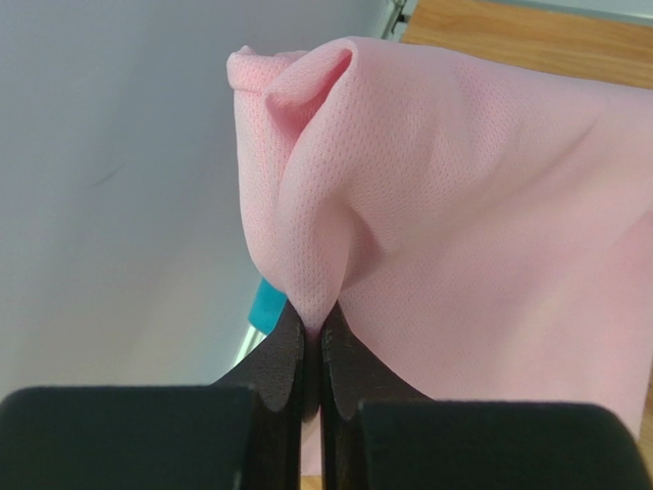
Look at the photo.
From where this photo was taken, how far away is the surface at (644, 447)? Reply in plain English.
In camera coordinates, the surface at (644, 447) has a depth of 29.9 cm.
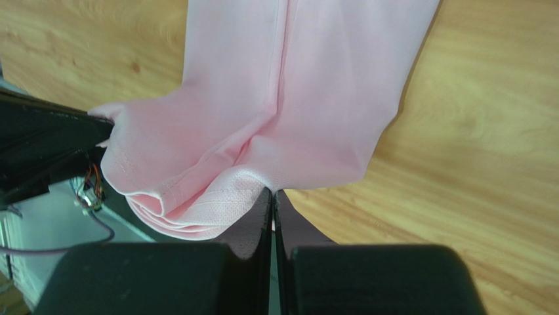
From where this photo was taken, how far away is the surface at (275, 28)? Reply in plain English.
In camera coordinates, the surface at (275, 28) has a depth of 24.9 cm.
